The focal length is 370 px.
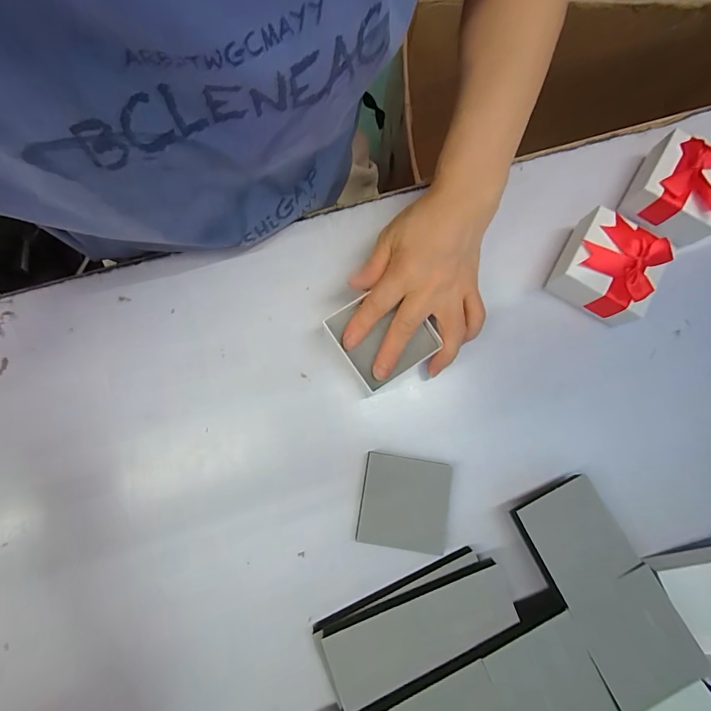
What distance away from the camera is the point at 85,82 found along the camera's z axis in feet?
0.509

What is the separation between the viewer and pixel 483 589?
263mm

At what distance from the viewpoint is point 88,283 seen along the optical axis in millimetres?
309

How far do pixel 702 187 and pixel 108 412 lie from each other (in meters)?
0.515

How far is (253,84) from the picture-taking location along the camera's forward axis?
0.179 meters

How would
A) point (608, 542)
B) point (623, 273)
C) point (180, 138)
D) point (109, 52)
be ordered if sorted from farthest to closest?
point (623, 273), point (608, 542), point (180, 138), point (109, 52)

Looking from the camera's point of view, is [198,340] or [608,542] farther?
[198,340]

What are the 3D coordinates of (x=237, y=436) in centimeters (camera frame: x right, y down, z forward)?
(-9.5, 6.5, 29.8)

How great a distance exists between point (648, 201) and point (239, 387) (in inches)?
14.97

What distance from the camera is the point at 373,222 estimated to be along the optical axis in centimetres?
33.0

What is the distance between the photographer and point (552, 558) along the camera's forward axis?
0.821ft

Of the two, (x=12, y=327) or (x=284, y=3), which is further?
(x=12, y=327)

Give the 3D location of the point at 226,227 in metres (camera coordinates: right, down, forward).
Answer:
(-0.097, -0.096, 0.280)

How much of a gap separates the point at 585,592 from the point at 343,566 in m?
0.163

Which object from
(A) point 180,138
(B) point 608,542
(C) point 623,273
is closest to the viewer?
(A) point 180,138

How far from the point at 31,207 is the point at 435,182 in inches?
9.97

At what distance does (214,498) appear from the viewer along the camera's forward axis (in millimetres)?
289

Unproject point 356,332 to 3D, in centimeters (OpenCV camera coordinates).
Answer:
(0.1, -1.8, 29.1)

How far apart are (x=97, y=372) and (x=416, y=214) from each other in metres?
0.282

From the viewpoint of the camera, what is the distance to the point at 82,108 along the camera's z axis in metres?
0.161

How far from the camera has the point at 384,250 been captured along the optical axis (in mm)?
283

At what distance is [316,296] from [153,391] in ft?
0.505

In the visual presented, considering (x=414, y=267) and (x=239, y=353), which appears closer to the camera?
(x=414, y=267)
